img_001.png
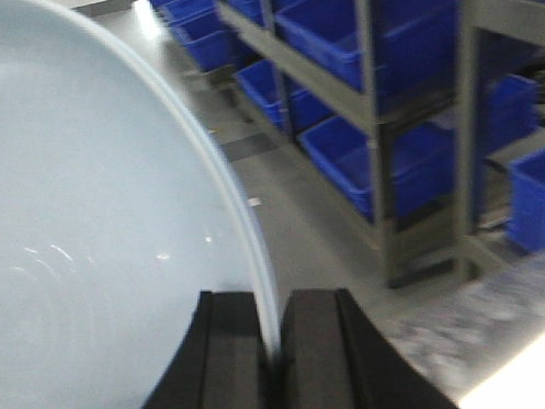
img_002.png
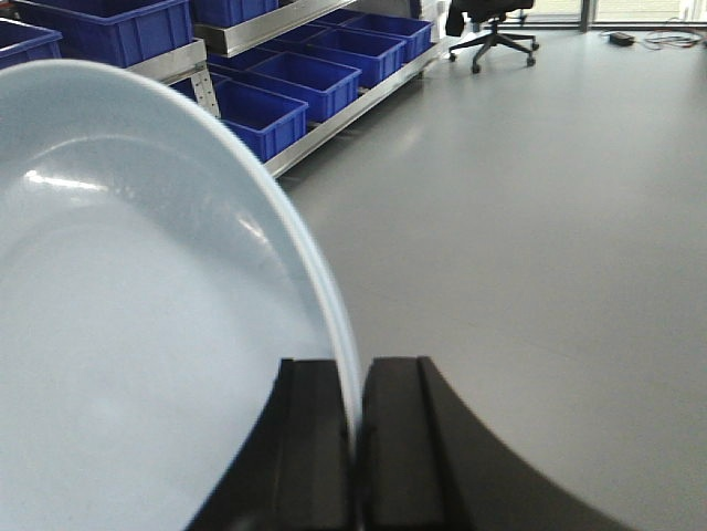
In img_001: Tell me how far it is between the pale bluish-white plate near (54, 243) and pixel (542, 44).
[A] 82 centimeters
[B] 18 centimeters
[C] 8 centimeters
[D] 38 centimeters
[A] 82 centimeters

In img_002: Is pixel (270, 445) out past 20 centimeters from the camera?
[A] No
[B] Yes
[A] No

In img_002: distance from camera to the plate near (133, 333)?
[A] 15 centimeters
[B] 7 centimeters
[A] 15 centimeters

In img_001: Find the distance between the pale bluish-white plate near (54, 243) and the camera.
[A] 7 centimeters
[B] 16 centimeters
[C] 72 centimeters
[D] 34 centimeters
[B] 16 centimeters

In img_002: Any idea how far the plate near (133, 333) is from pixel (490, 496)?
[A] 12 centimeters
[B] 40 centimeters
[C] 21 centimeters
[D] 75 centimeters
[A] 12 centimeters

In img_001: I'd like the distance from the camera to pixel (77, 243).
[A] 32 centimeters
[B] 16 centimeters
[B] 16 centimeters

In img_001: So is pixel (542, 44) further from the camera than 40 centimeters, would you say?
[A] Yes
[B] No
[A] Yes

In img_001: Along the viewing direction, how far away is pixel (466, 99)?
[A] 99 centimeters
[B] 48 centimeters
[A] 99 centimeters

